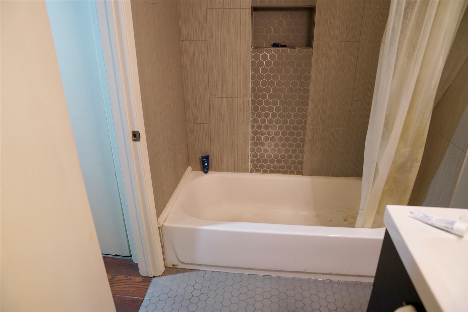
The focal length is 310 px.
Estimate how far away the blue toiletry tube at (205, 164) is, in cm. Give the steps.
Endpoints: (205, 155), (205, 173)
Actual size ≈ 15.0 cm
Apparent size = 173 − 155 = 18 px
Distance from the camera = focal length × actual size ÷ apparent size = 310 × 15.0 ÷ 18 = 258.3 cm
